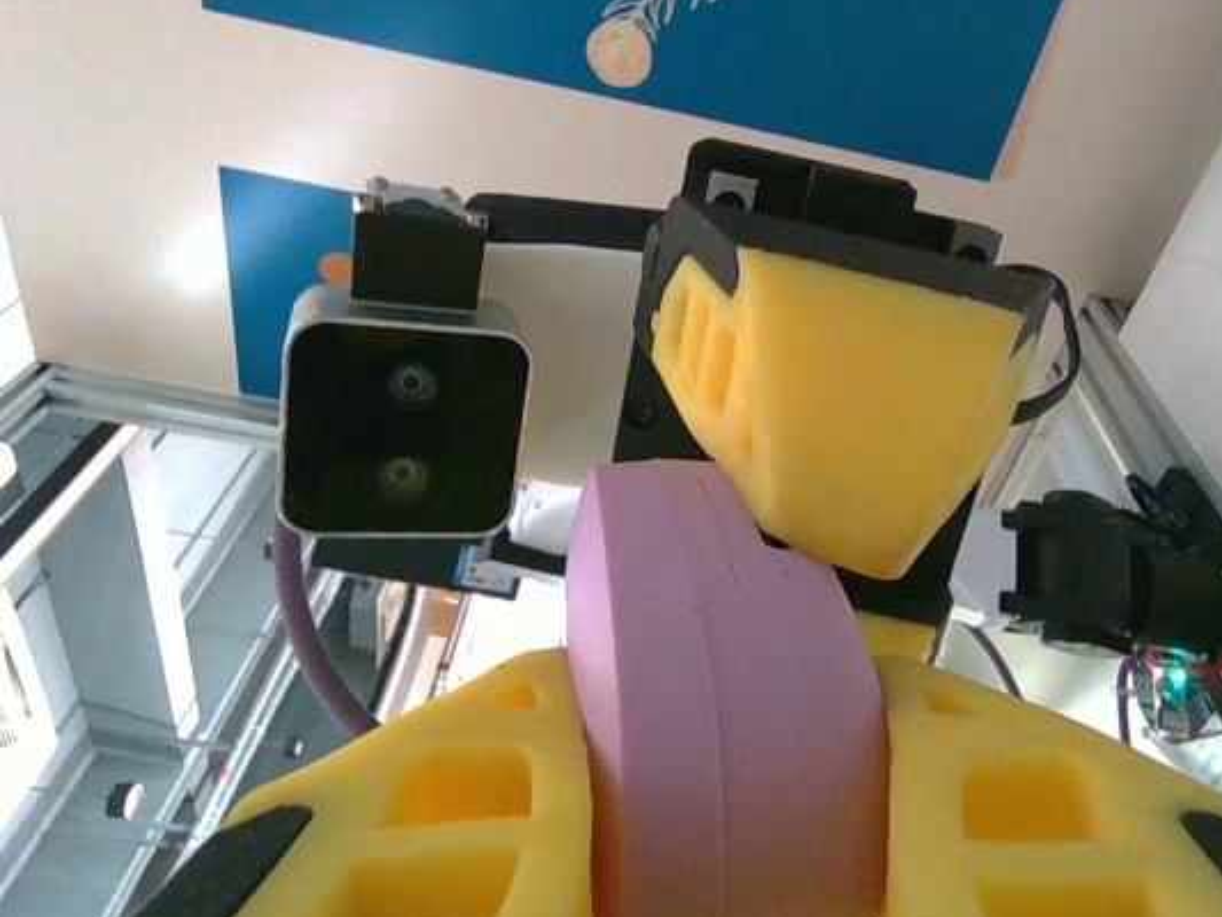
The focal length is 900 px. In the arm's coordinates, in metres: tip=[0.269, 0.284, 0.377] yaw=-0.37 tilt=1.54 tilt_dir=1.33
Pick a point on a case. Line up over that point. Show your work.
Case: at (725, 725)
Where the gripper would land: right of the image
Gap right in the image: about 0.018 m (measured in the arm's xy plane; from this camera angle, the point appears left of the landing spot)
Gap up in the image: about -0.016 m
Image right, in the arm's axes = (cos(yaw), sin(yaw)) = (cos(-0.37), sin(-0.37)) = (0.932, -0.362)
Image up, in the arm's axes = (-sin(yaw), cos(yaw)) = (0.362, 0.932)
Move = gap right * image right + gap up * image up = 0.018 * (0.932, -0.362) + (-0.016) * (0.362, 0.932) = (0.011, -0.021) m
New position = tip + move = (0.269, 0.284) + (0.011, -0.021) = (0.280, 0.263) m
Distance to move = sqrt(0.011^2 + (-0.021)^2) = 0.024 m
Already lined up (within 0.02 m)? 0.024 >= 0.02, so no
